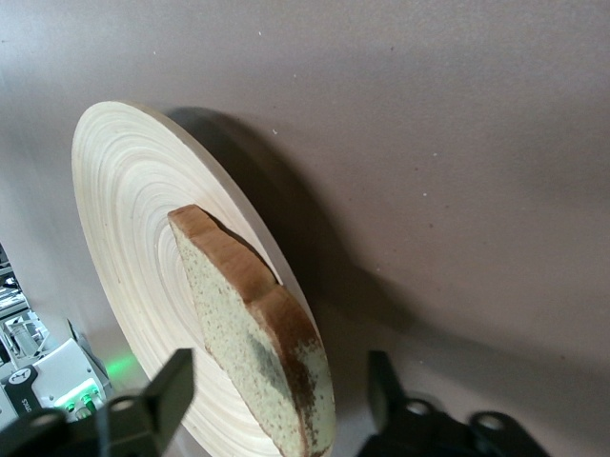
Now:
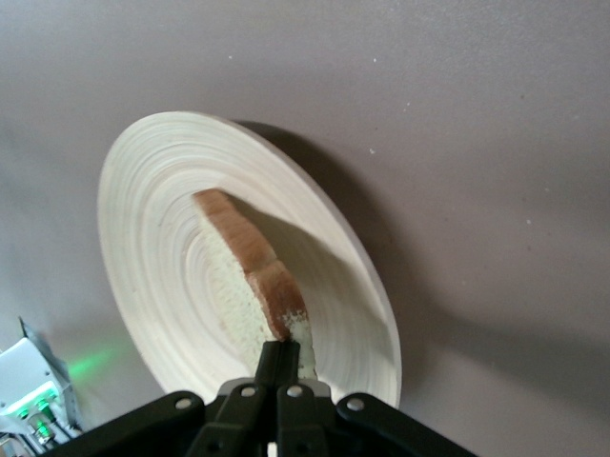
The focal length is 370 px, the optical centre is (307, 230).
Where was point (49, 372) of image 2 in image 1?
[90, 370]
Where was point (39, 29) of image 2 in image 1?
[31, 48]
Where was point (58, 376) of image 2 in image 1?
[99, 374]
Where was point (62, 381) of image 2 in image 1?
[103, 378]
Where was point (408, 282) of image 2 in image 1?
[330, 264]
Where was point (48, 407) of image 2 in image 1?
[91, 401]
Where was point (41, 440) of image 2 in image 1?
hidden
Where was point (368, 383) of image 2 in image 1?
hidden
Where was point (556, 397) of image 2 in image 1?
[490, 394]
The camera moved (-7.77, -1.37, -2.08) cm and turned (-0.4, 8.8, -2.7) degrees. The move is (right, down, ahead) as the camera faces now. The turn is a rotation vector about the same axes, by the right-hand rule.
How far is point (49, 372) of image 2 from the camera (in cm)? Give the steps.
Same point in image 1: (90, 370)
Lens distortion: small
Corrected for the turn = (90, 370) rotated by (0.4, -8.8, 2.7) degrees = (-1, 370)
Shift in x = -1 - 49 = -50 px
Pixels from centre = -1 - 307 = -308 px
Depth = (focal length · move right - pixels from centre · move ahead) / shift = (370 · (-7.77) - (-308) · (-2.08)) / (-50) = (-2874.9 - 640.64) / (-50) = -3515.54 / (-50) = 70.3 cm
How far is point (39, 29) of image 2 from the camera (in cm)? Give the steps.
Same point in image 1: (31, 48)
Lens distortion: small
Corrected for the turn = (31, 48) rotated by (0.4, -8.8, 2.7) degrees = (-60, 2)
Shift in x = -60 - 39 = -99 px
Pixels from centre = -60 - 307 = -367 px
Depth = (focal length · move right - pixels from centre · move ahead) / shift = (370 · (-7.77) - (-367) · (-2.08)) / (-99) = (-2874.9 - 763.36) / (-99) = -3638.26 / (-99) = 36.8 cm
